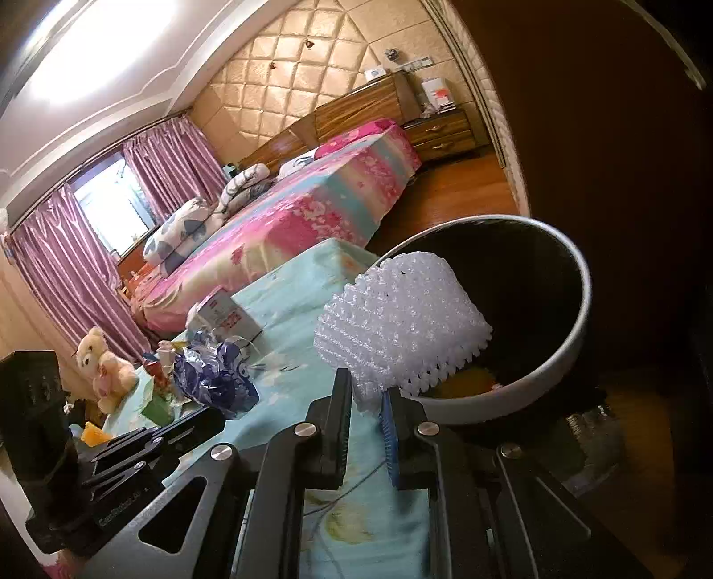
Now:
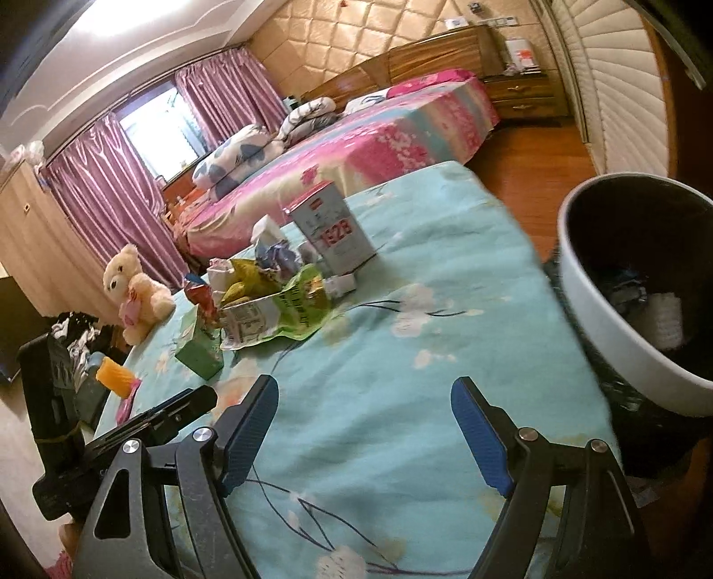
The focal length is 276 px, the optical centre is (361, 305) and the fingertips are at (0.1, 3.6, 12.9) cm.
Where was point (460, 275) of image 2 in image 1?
[300, 342]
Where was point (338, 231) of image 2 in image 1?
[232, 319]
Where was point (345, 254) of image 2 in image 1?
[240, 334]
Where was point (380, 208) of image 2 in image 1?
[272, 292]
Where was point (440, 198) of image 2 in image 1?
[309, 279]
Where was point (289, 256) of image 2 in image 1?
[206, 340]
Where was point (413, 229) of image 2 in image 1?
[283, 309]
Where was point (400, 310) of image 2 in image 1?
[266, 369]
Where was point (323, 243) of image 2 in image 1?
[224, 328]
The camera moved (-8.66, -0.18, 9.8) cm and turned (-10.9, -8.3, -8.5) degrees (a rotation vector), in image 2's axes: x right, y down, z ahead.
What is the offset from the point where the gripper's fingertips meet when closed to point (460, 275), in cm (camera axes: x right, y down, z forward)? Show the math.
In image 1: (300, 342)
Lens distortion: small
Corrected for the turn = (300, 342) rotated by (10.9, 8.3, 8.5) degrees = (340, 283)
Parallax in x = 340 - 460 = -120 px
Pixels from centre = 340 - 361 = -21 px
Depth = (focal length * move right - pixels from centre * move ahead) / parallax = (276 * (-8.66) - (-21) * 9.8) / (-120) = (-2390.16 - (-205.8)) / (-120) = -2184.36 / (-120) = 18.2 cm
Right of the camera: about 6.9 cm
Down from the camera: about -2.1 cm
From the fingertips = (right, down, depth) - fingertips = (6.9, -2.1, 18.2) - (0.1, 3.6, 12.9) = (6.8, -5.7, 5.3) cm
Would closing now pinch that exact spot? no
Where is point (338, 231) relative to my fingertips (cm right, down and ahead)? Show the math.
In image 1: (232, 319)
Lens distortion: too large to triangulate
Depth by eye: about 21.9 cm
Right of the camera = (x - centre x) * depth / focal length = (338 - 361) * 21.9 / 276 = -1.8 cm
Down from the camera = (y - centre y) * depth / focal length = (231 - 305) * 21.9 / 276 = -5.9 cm
From the fingertips = (right, down, depth) - fingertips = (-1.8, -5.9, 21.9) - (0.1, 3.6, 12.9) = (-1.9, -9.5, 9.0) cm
Would closing now pinch that exact spot? no
